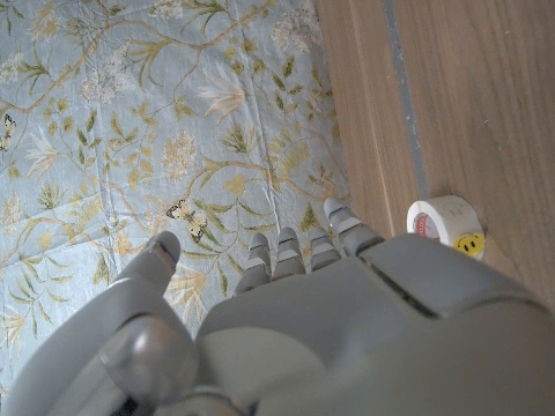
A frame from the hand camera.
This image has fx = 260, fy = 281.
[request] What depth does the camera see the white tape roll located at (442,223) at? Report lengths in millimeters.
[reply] 242 millimeters
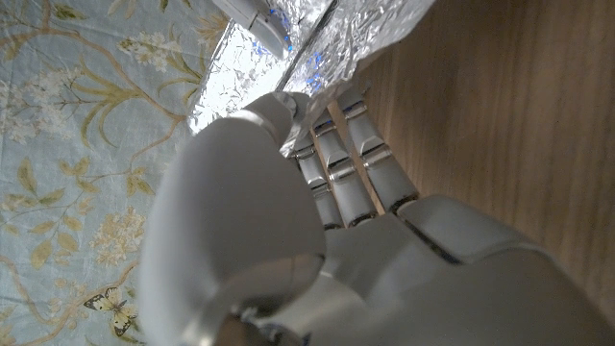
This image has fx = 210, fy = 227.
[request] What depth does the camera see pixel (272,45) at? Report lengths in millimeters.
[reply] 138 millimeters
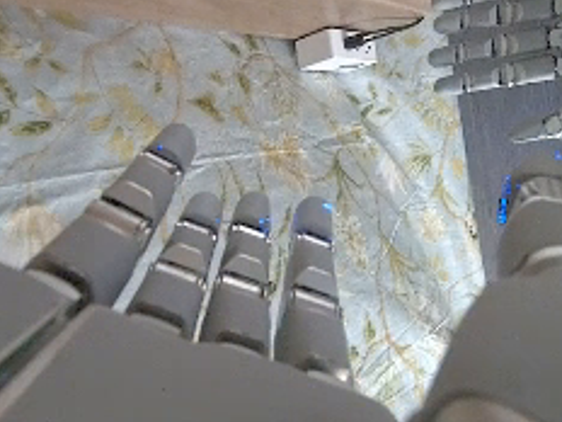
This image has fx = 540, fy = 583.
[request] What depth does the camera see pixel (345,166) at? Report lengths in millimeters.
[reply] 859 millimeters
